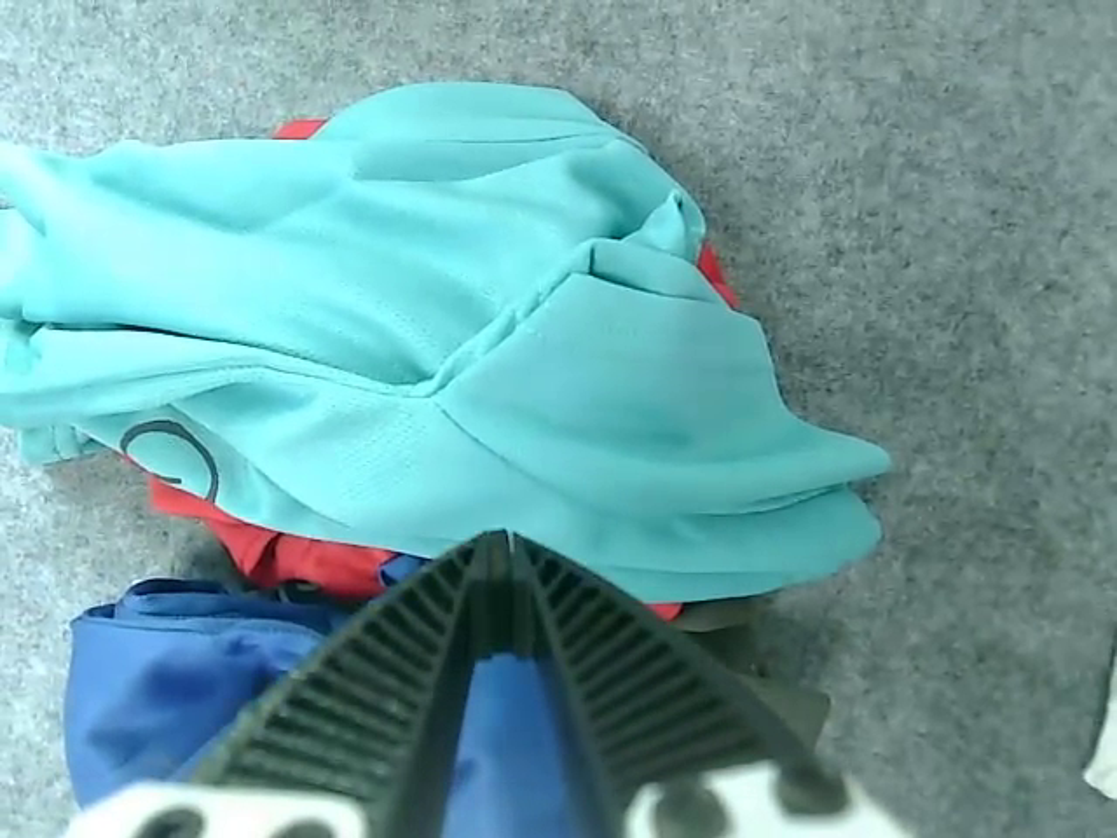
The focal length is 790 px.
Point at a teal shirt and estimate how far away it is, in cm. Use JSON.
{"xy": [435, 334], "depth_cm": 17.9}
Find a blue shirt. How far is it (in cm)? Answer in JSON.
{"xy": [156, 697], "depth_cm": 22.3}
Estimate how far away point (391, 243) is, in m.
0.20
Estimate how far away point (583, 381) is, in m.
0.18
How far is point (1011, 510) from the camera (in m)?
0.26
